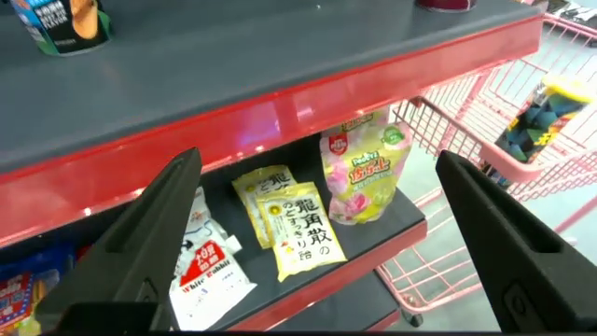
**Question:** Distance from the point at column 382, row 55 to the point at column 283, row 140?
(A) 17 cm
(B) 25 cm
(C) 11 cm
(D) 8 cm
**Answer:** C

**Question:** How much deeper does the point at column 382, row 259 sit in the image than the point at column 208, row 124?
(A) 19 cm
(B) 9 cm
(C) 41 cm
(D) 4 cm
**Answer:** C

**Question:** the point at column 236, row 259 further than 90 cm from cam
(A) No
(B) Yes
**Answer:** A

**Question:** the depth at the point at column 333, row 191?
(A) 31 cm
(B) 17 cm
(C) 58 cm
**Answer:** C

